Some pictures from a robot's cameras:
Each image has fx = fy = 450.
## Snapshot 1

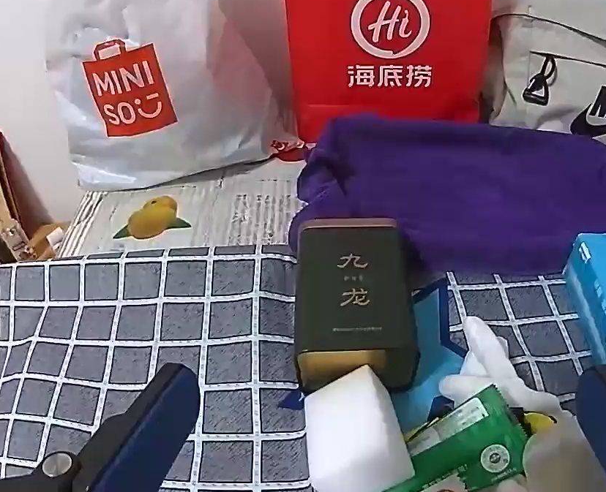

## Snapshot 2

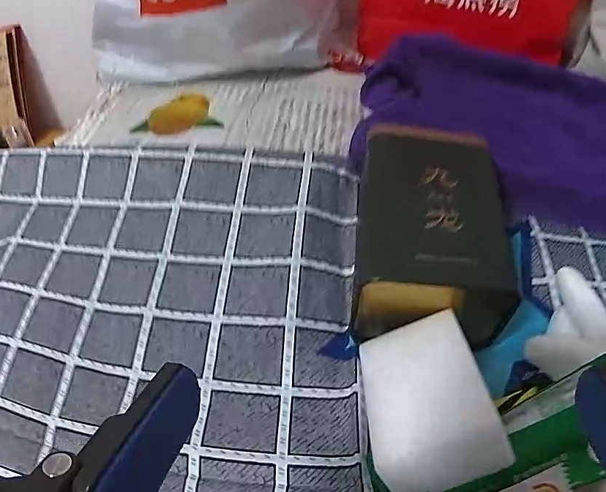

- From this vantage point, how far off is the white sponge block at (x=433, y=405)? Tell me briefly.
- Looks like 16.2 centimetres.
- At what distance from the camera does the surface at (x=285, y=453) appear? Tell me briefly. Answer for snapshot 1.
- Close to 28.3 centimetres.
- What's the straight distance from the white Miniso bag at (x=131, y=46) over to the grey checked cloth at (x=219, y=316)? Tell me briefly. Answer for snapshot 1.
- 25.9 centimetres
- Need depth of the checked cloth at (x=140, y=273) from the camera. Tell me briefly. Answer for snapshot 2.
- The camera is 27.5 centimetres from the checked cloth at (x=140, y=273).
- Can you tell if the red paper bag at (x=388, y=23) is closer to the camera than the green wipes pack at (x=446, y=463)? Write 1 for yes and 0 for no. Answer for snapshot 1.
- 0
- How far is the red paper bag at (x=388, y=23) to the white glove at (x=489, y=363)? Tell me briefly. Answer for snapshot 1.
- Roughly 36.3 centimetres in a straight line.
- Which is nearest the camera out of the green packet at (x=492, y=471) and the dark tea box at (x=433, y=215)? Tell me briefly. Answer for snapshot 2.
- The green packet is nearer the lens.
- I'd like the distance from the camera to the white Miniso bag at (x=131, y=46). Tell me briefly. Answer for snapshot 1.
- Roughly 37.1 centimetres.
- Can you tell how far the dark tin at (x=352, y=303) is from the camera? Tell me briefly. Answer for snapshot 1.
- About 29.2 centimetres from the camera.
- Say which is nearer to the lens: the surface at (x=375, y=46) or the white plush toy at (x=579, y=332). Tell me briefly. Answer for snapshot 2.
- It's the white plush toy at (x=579, y=332).
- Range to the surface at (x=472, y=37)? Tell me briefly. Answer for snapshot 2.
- Maybe 41.2 centimetres.
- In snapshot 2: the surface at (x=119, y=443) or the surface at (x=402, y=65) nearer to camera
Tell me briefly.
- It's the surface at (x=119, y=443).
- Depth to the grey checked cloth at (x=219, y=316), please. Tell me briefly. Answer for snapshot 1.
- Maybe 36.4 centimetres.
